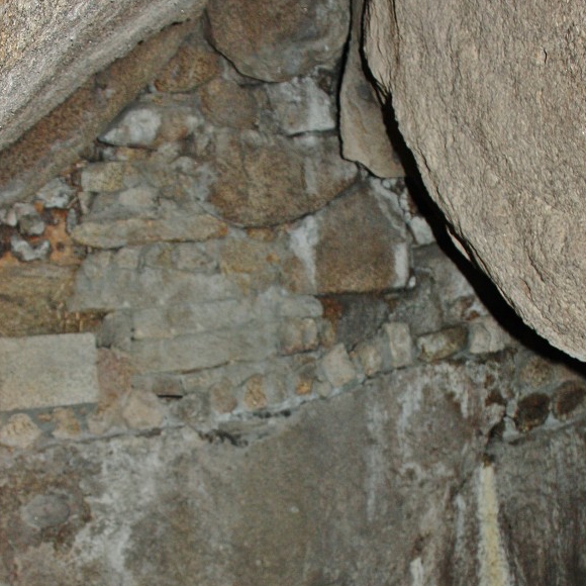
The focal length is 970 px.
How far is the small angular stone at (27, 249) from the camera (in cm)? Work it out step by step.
Edges: (10, 246), (49, 251)
Actual size ≈ 11.5 cm
Apparent size = √((49 − 10)² + (251 − 246)²) = 39 px
Depth = focal length × actual size ÷ apparent size = 970 × 11.5 ÷ 39 = 286.0 cm
